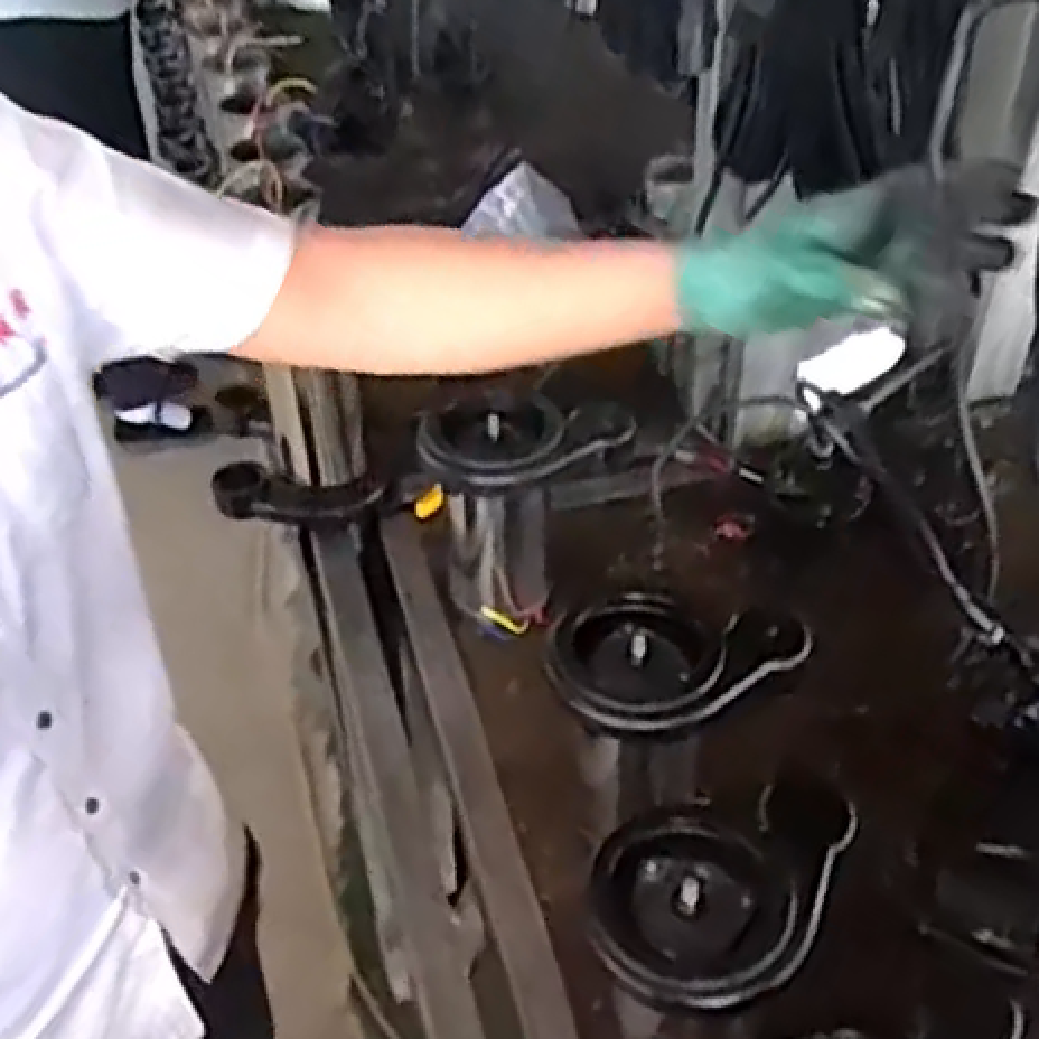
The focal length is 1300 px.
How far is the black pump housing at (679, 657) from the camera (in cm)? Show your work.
Edges: (554, 626), (797, 669)
True size ~ 16.6 cm
Apparent size = sqrt((797 - 554)**2 + (669 - 626)**2) = 247 px
Distance = focal length * true size / apparent size = 1300 * 16.6 / 247 = 87.4 cm
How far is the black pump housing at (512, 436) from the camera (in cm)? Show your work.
Edges: (418, 466), (630, 414)
True size ~ 17.5 cm
Apparent size = sqrt((630 - 418)**2 + (466 - 414)**2) = 218 px
Distance = focal length * true size / apparent size = 1300 * 17.5 / 218 = 104.4 cm
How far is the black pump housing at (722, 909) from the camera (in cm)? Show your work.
Edges: (588, 883), (834, 883)
True size ~ 14.0 cm
Apparent size = 834 - 588 = 246 px
Distance = focal length * true size / apparent size = 1300 * 14.0 / 246 = 74.0 cm
